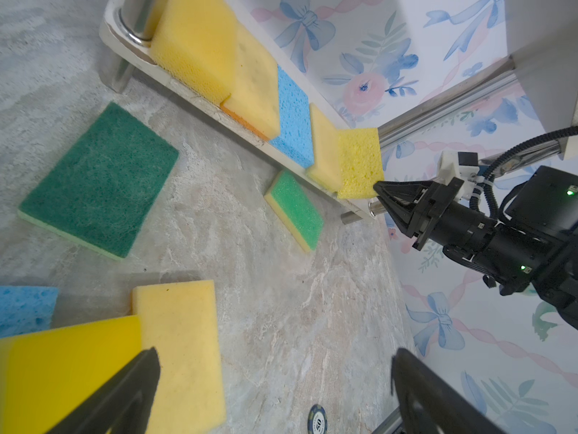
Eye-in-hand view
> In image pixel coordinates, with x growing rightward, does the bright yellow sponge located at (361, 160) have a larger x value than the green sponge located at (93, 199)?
Yes
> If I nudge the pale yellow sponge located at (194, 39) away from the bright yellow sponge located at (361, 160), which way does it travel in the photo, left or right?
Left
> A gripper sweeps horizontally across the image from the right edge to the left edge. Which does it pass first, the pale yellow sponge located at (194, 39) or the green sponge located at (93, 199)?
The pale yellow sponge
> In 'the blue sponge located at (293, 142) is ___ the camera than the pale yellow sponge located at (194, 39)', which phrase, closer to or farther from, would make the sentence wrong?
Closer to
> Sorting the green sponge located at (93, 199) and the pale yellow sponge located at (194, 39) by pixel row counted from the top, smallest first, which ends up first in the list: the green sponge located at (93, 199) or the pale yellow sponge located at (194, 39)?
The pale yellow sponge
